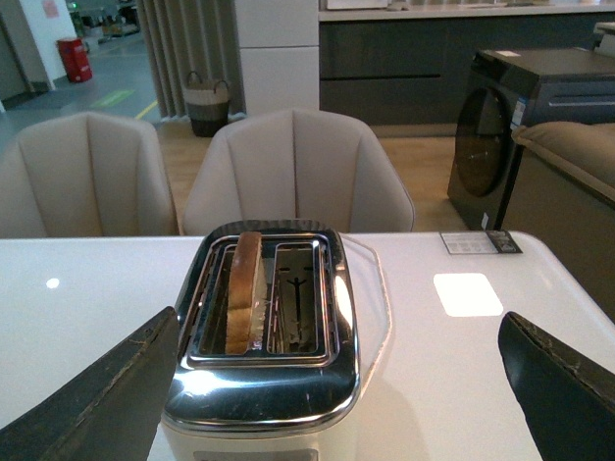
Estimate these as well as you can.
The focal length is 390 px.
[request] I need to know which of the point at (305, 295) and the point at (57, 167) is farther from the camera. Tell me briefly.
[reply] The point at (57, 167) is deeper.
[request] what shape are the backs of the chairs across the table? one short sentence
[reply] They are wide and curved, with rounded tops.
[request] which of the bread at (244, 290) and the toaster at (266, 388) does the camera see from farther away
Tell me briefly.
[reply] The bread sits farther back.
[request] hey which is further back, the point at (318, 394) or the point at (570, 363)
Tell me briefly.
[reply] The point at (318, 394) lies farther out.
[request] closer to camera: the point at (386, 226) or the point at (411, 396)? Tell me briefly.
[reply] The point at (411, 396) is nearer.
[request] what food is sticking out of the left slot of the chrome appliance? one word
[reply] bread
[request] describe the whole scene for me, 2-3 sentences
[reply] A shiny kitchen appliance sits on a white table between two dark gripper fingers. Pale upholstered chairs stand on the far side of the table. Behind them are white and dark cabinets, a basket on the floor and a black front-loading machine.
